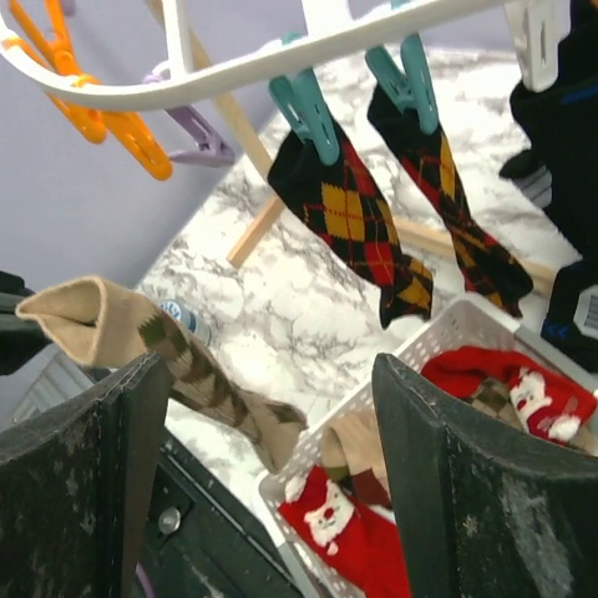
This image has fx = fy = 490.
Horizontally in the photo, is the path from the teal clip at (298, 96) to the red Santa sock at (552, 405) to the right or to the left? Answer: right
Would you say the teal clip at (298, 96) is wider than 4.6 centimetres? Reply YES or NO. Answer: NO
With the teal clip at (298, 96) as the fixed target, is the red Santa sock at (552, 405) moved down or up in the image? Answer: up
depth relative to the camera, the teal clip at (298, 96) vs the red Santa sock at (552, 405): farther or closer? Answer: closer
